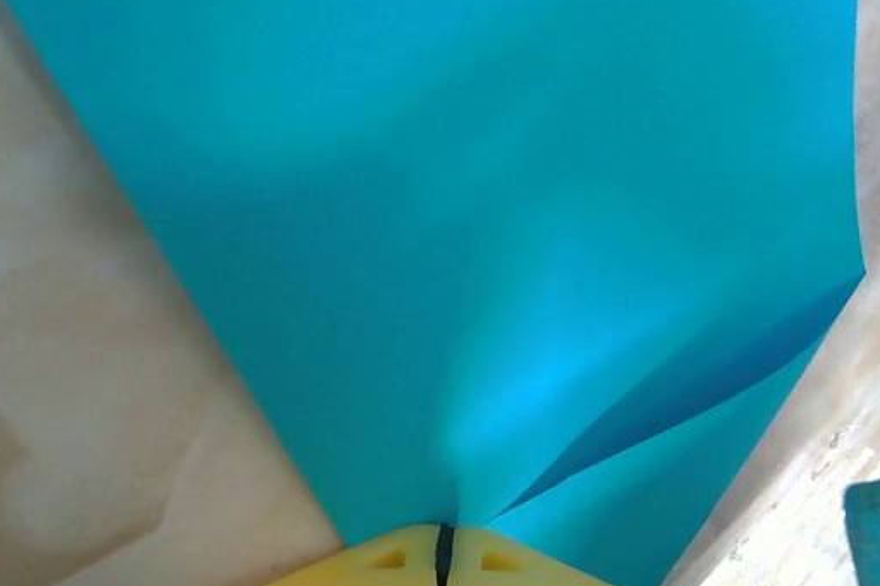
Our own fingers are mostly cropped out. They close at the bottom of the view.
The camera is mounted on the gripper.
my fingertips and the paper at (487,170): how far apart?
2.1 inches

